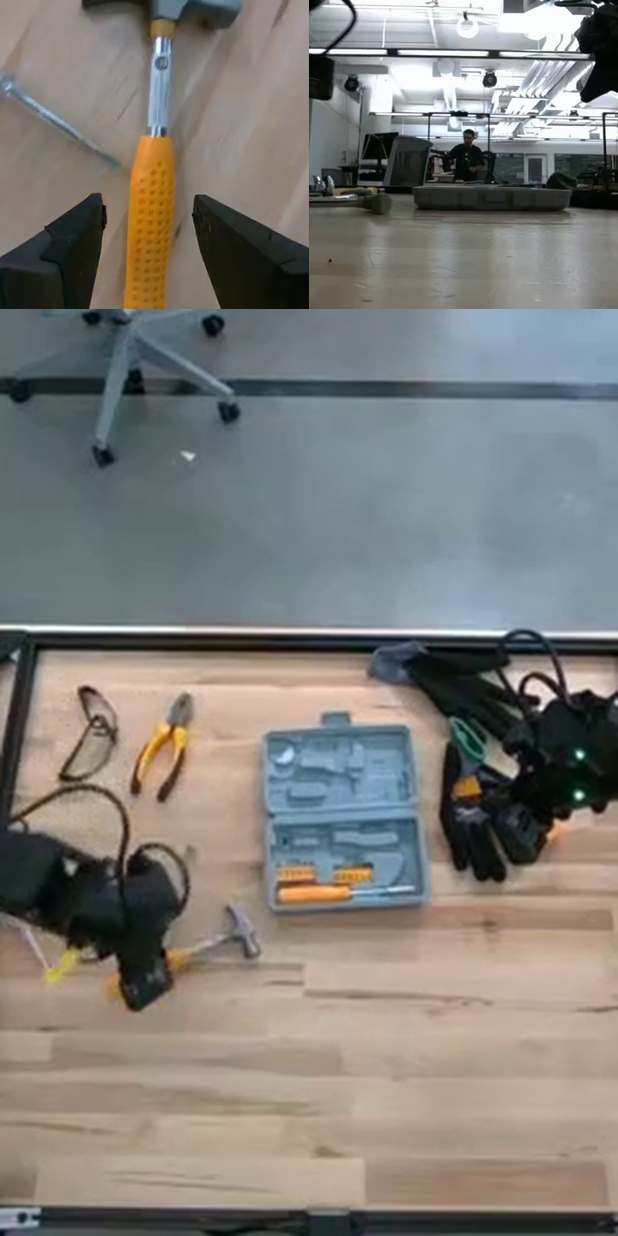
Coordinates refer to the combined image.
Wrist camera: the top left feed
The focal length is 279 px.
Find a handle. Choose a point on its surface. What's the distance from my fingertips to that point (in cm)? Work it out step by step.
Where the fingertips would meet: pixel (147, 206), depth ≈ 11.0 cm
Handle: pixel (150, 214), depth ≈ 12.9 cm
Ahead = object depth - fingertip depth = 12.9 - 11.0 = 1.9 cm
Right of the fingertips ≈ 0.3 cm
Down from the fingertips ≈ 0.7 cm
Total distance = √(ahead² + right² + down²) = √(1.9² + 0.3² + 0.7²) = 2.0 cm
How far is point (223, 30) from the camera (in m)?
0.150
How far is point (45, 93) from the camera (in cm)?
13.1
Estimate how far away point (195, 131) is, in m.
0.149
